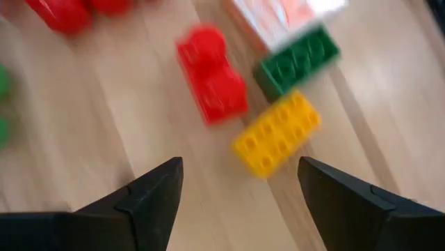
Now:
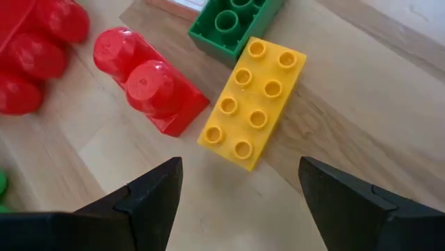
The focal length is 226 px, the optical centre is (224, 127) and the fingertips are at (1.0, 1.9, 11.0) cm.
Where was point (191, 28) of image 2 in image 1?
[262, 59]
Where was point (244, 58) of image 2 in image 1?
[288, 102]
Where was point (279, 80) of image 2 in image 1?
[304, 129]
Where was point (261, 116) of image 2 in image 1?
[284, 146]
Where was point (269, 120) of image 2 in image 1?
[288, 151]
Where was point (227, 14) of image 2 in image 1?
[287, 62]
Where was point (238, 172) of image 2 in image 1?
[243, 174]
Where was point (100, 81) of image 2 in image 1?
[153, 45]
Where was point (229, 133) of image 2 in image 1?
[260, 147]
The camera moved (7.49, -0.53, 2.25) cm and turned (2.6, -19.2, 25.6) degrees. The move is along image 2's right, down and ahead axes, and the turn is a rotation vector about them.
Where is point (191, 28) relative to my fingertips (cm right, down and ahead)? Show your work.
Match in image 1: (262, 59)
Lens distortion: small
With the camera's turn undone = (262, 59) rotated by (-2.6, 19.2, -25.6) degrees = (308, 36)
Disparity in x = 308 - 191 = 117 px
Pixels from centre = 308 - 224 = 84 px
Depth = (focal length × move right - pixels from centre × move ahead) / disparity = (226 × 7.49 - 84 × 2.25) / 117 = (1692.74 - 189) / 117 = 1503.74 / 117 = 12.9 cm
Right of the camera = (x - centre x) × depth / focal length = (191 - 224) × 12.9 / 226 = -1.9 cm
Down from the camera = (y - centre y) × depth / focal length = (28 - 127) × 12.9 / 226 = -5.7 cm
Offset = (right, down, depth) - fingertips = (-1.9, -5.7, 12.9) - (1.0, 1.9, 11.0) = (-2.9, -7.6, 1.9) cm
Between the fingers? no
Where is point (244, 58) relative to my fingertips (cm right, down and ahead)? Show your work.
Match in image 1: (288, 102)
Lens distortion: small
With the camera's turn undone = (288, 102) rotated by (-2.6, 19.2, -25.6) degrees = (360, 62)
Disparity in x = 360 - 244 = 116 px
Pixels from centre = 360 - 224 = 136 px
Depth = (focal length × move right - pixels from centre × move ahead) / disparity = (226 × 7.49 - 136 × 2.25) / 116 = (1692.74 - 306) / 116 = 1386.74 / 116 = 12.0 cm
Right of the camera = (x - centre x) × depth / focal length = (244 - 224) × 12.0 / 226 = 1.1 cm
Down from the camera = (y - centre y) × depth / focal length = (58 - 127) × 12.0 / 226 = -3.7 cm
Offset = (right, down, depth) - fingertips = (1.1, -3.7, 12.0) - (1.0, 1.9, 11.0) = (0.1, -5.6, 1.0) cm
Between the fingers? no
